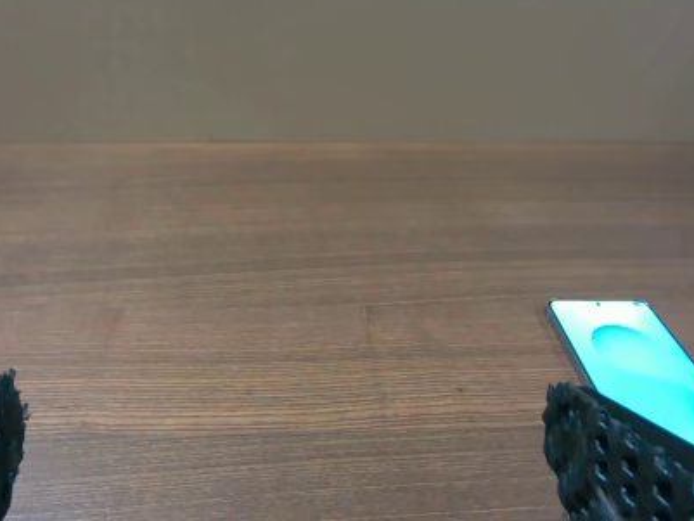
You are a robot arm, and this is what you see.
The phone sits 324 mm from the gripper's fingertips.
